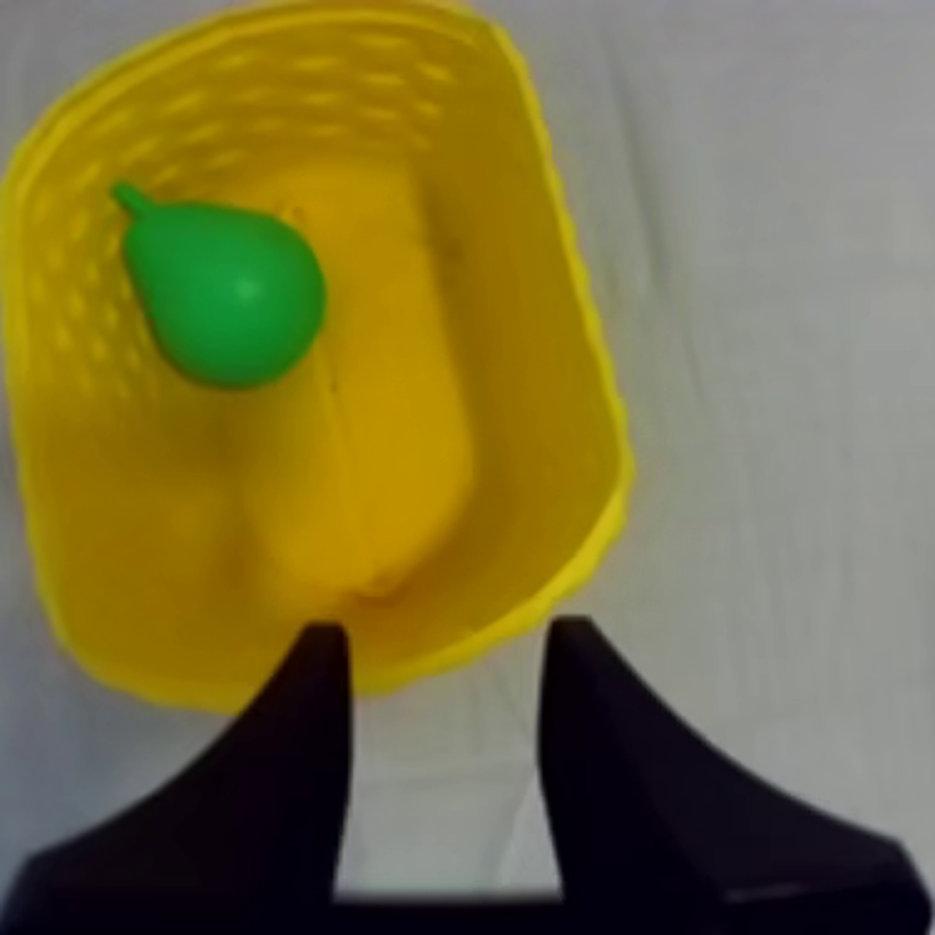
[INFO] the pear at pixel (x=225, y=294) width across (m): 0.074
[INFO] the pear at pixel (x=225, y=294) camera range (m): 0.337
